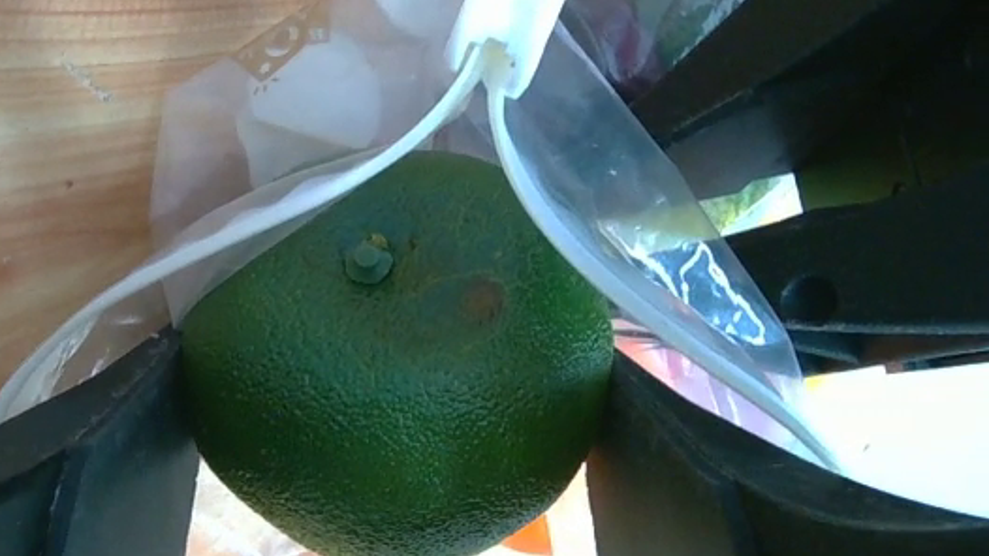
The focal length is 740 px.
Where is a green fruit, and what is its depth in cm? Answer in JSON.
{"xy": [399, 372], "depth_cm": 10.4}
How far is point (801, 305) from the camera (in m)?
0.117
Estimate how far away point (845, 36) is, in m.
0.110
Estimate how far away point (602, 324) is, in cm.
11.7
